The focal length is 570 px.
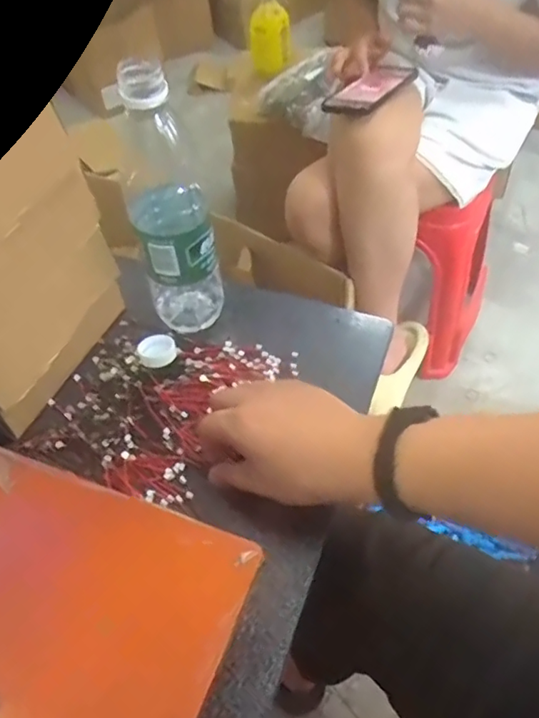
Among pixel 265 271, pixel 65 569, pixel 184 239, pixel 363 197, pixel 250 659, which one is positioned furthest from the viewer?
pixel 265 271

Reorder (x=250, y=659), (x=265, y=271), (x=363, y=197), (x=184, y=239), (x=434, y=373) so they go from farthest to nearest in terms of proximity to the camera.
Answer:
(x=434, y=373), (x=265, y=271), (x=363, y=197), (x=184, y=239), (x=250, y=659)

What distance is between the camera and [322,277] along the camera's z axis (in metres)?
0.980

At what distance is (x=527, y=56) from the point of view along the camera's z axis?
0.895m

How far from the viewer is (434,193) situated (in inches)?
37.94

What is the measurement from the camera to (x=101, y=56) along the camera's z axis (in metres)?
1.935

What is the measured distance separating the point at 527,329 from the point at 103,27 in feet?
5.277

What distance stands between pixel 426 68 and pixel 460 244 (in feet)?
1.005

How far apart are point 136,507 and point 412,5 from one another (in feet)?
2.611

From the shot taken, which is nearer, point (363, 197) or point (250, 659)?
point (250, 659)

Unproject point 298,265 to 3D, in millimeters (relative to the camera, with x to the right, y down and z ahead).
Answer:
(50, -162, 995)

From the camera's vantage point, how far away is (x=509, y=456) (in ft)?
1.037

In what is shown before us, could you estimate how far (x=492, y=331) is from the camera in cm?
133.7

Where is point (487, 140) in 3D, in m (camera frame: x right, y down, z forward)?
(0.359, -0.360, 0.942)

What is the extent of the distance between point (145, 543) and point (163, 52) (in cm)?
219.8

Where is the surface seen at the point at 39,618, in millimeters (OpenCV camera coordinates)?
(-114, 129, 278)

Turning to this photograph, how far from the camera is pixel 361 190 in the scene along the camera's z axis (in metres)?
0.832

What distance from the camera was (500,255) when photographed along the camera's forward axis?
1438 mm

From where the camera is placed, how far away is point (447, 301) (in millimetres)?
1164

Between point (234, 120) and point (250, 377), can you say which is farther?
point (234, 120)

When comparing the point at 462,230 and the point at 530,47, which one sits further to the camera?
the point at 462,230

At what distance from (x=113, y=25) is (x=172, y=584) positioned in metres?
2.101

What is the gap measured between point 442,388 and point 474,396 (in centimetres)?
7.3
